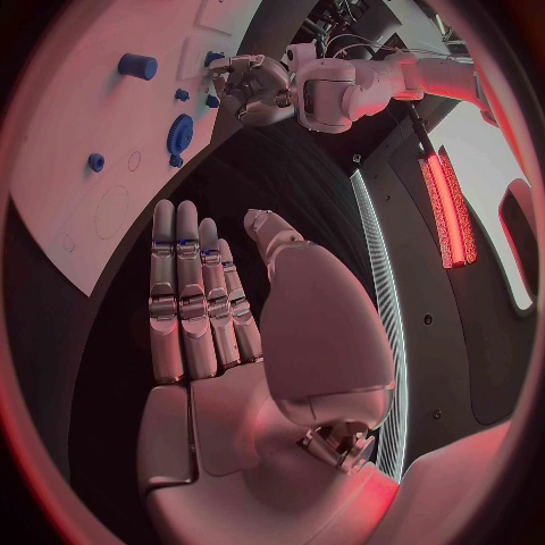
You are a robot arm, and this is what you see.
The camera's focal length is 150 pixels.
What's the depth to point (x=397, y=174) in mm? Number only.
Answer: 1529
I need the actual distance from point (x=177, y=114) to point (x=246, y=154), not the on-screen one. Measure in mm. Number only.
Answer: 896
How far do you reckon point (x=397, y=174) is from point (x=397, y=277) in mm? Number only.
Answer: 1263
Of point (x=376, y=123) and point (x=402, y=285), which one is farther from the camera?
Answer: point (x=376, y=123)
